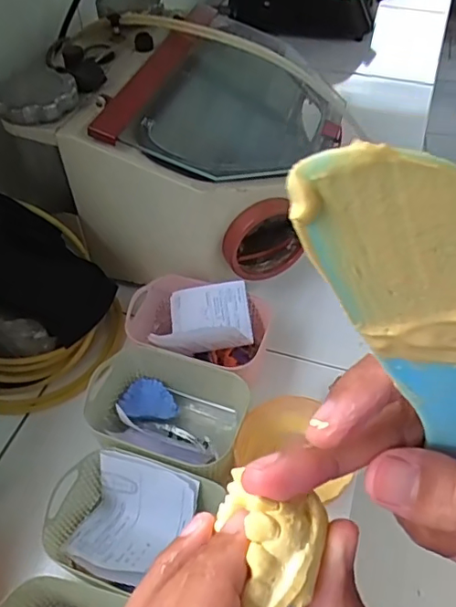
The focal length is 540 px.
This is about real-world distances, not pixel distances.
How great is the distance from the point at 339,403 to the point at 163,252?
23.68 inches

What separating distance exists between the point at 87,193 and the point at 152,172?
110 mm

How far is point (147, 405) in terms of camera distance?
0.636 m

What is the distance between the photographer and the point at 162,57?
0.746 metres

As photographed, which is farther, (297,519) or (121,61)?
(121,61)

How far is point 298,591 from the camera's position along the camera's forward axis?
0.139 meters

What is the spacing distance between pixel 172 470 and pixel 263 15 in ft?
3.882

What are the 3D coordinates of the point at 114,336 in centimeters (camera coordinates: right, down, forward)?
(-15.5, 4.5, 74.1)

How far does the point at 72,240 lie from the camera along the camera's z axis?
69.7 cm

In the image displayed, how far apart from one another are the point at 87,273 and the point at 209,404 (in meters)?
0.232

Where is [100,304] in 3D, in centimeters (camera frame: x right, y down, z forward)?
(-16.6, 0.2, 70.5)

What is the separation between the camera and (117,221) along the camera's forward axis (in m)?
0.706

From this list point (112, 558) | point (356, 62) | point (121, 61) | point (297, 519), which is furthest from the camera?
point (356, 62)

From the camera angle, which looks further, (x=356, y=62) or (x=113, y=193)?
(x=356, y=62)

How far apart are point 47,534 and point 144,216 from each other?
0.378 metres

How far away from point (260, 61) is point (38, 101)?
1.007 ft

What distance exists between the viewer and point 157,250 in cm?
72.6

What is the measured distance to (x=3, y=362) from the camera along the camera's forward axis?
0.677 m

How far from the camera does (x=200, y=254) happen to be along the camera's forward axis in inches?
28.02

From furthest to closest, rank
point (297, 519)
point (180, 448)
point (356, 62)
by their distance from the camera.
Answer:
point (356, 62) > point (180, 448) > point (297, 519)

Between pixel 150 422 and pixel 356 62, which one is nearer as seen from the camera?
pixel 150 422

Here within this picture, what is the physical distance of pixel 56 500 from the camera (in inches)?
20.43

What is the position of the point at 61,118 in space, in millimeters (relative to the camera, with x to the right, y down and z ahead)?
(-196, -219, 649)
